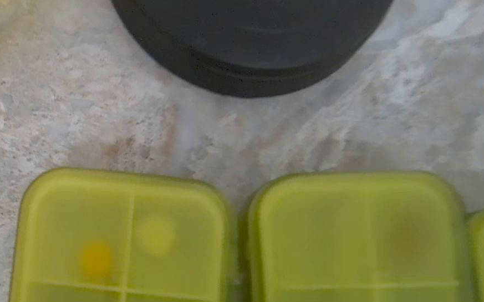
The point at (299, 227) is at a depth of 13.6 cm.
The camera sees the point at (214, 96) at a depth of 15.9 cm.
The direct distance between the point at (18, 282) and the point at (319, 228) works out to 10.0 cm.
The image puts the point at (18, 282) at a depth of 9.7 cm.
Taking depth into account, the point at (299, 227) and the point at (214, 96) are 5.8 cm apart.
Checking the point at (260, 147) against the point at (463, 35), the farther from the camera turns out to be the point at (463, 35).
